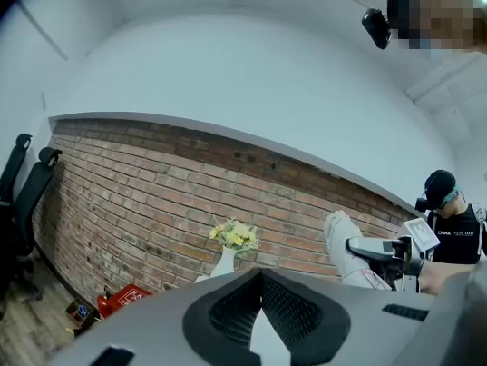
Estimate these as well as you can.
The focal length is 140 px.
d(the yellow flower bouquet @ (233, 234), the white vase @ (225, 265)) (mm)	129
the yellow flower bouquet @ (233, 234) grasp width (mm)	105
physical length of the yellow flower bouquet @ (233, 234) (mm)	191
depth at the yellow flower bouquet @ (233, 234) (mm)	511
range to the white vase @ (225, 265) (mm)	501
